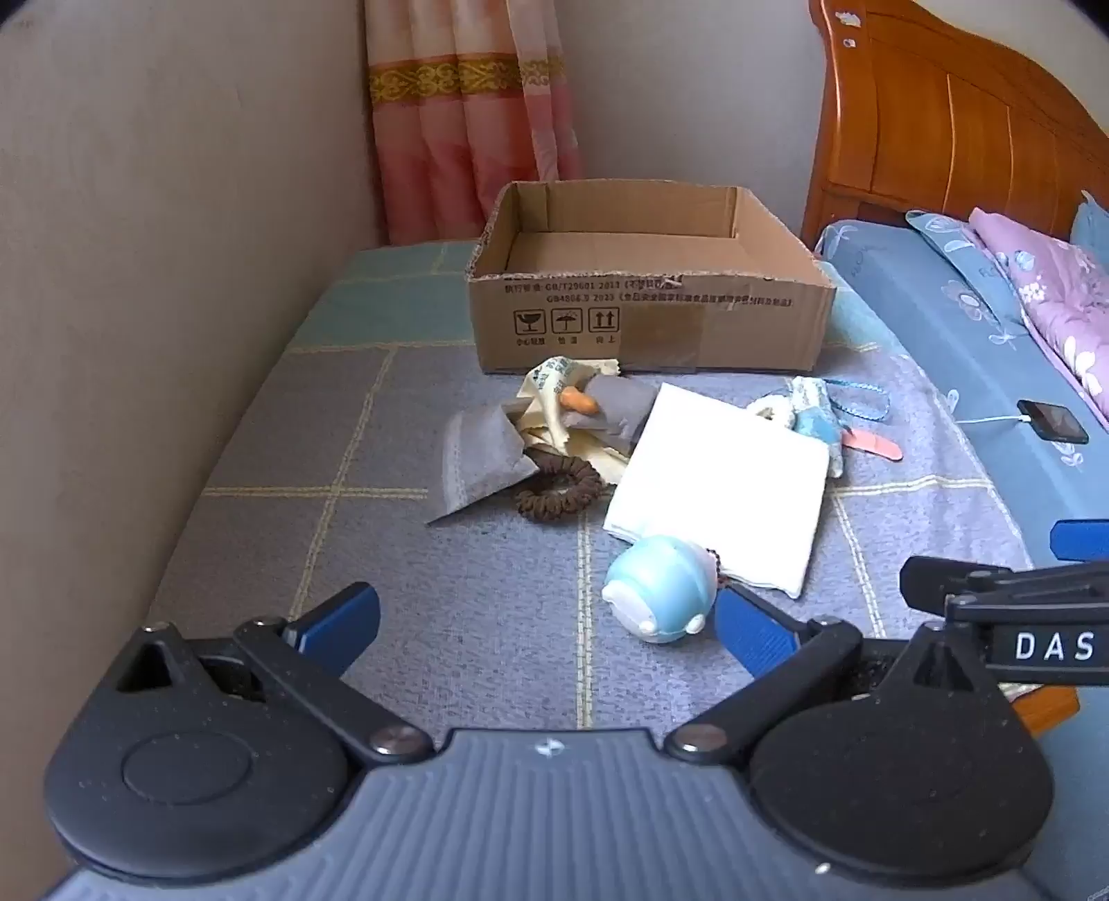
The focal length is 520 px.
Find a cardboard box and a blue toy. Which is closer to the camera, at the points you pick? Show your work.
Cardboard box: pixel (760, 299), depth: about 31.1 cm
Blue toy: pixel (660, 586), depth: about 20.0 cm
Depths: 20.0 < 31.1
Closer: blue toy
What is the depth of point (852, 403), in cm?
33.5
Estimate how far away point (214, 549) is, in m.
0.264
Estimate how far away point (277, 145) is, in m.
0.389
